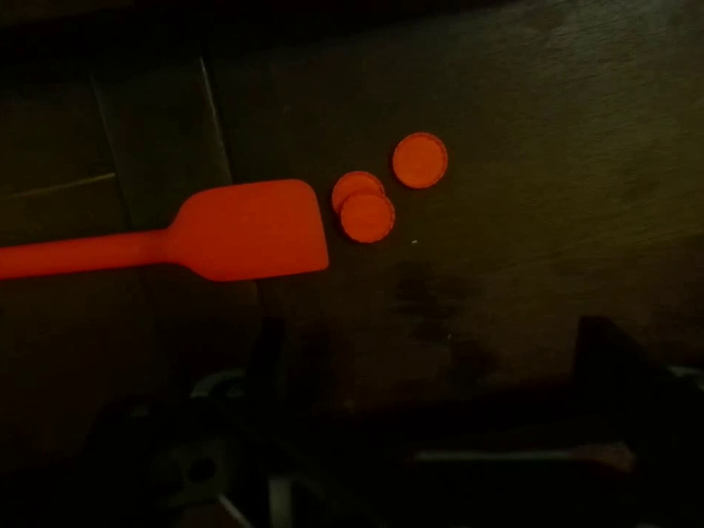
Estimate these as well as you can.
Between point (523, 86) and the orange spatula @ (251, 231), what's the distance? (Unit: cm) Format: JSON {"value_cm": 17.5}
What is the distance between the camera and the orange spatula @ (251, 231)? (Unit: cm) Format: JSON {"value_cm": 31.5}
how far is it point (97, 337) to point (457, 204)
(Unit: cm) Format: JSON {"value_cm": 24.3}
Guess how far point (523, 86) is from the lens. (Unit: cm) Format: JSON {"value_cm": 30.6}
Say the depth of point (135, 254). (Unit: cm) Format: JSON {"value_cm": 31.6}
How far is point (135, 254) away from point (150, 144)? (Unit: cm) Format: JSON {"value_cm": 6.5}
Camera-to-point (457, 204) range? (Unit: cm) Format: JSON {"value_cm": 32.4}
